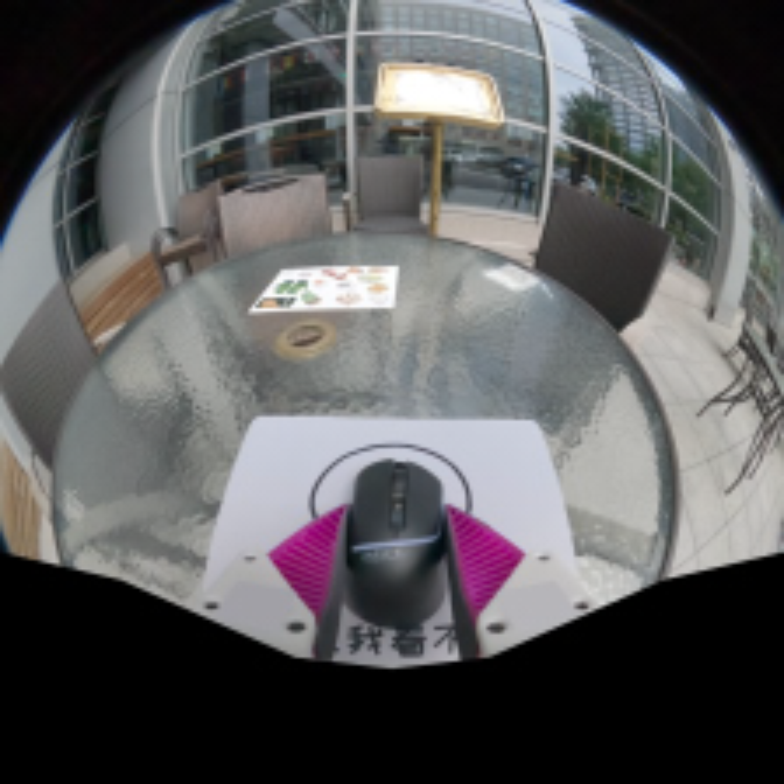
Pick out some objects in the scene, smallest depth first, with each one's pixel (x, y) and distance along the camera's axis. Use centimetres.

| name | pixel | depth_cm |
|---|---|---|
| white paper sheet | [288, 470] | 22.9 |
| colorful printed menu | [348, 285] | 46.0 |
| gray wicker chair | [610, 257] | 77.0 |
| gray wicker chair | [271, 211] | 107.3 |
| gray wicker chair | [194, 239] | 194.3 |
| gray wicker chair | [386, 187] | 199.6 |

